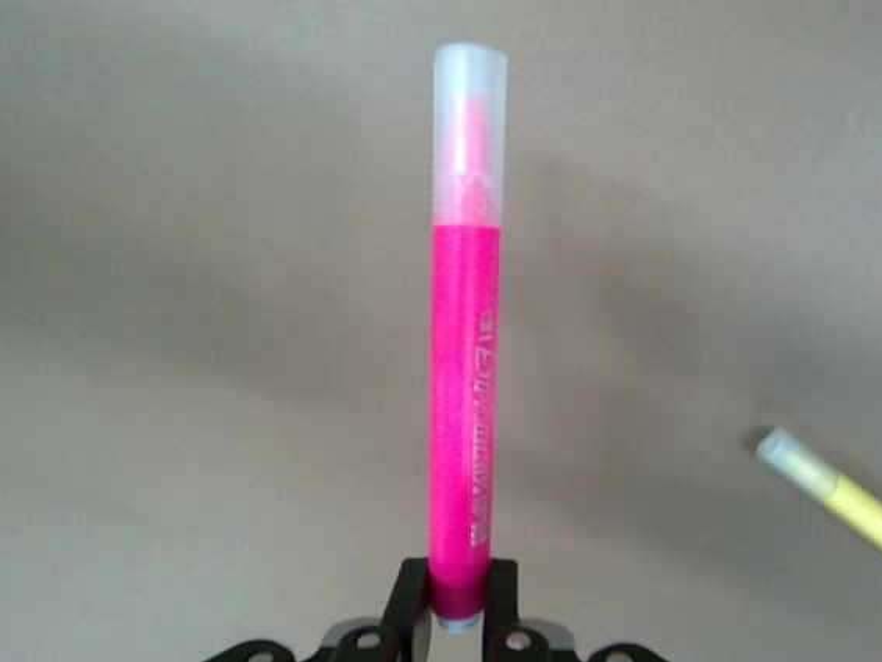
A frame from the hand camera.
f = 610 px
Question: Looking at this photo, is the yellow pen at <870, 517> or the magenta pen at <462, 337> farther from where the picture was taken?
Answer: The yellow pen

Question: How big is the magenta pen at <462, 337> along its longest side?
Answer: 12.9 cm

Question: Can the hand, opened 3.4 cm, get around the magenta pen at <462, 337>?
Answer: Yep

